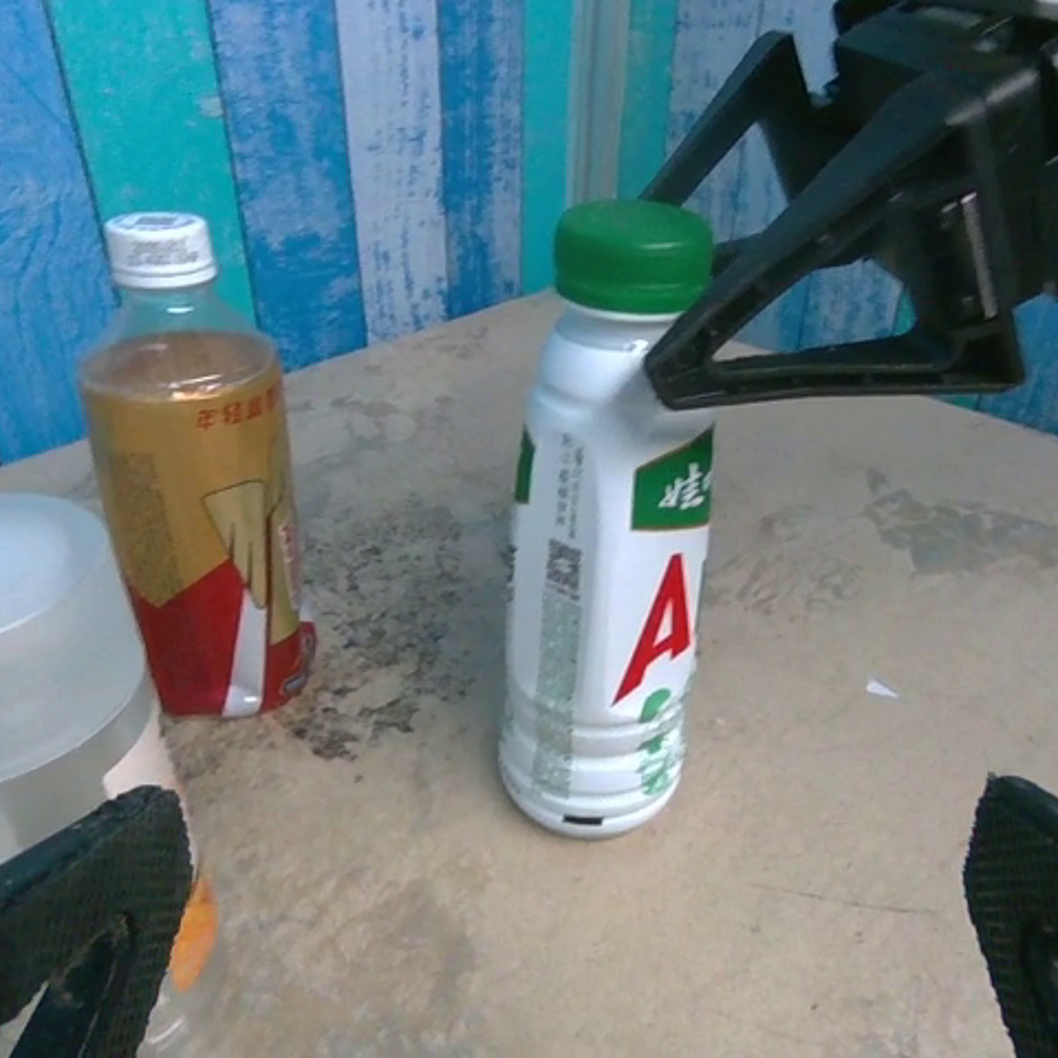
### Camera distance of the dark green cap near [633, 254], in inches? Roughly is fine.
8

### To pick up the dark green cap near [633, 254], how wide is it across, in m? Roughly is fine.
0.04

